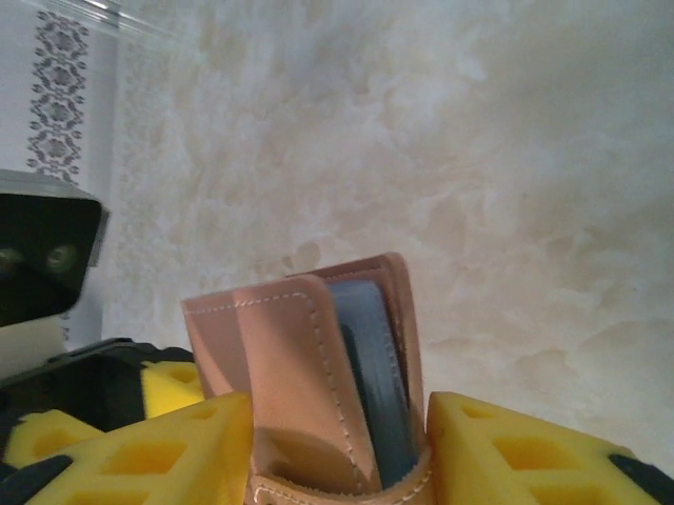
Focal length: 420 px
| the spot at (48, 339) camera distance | 140 mm |
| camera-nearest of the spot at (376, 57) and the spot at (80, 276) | the spot at (80, 276) |
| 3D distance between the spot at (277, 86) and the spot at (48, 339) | 224 mm |
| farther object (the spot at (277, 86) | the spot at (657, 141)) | the spot at (277, 86) |
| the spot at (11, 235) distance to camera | 112 mm |
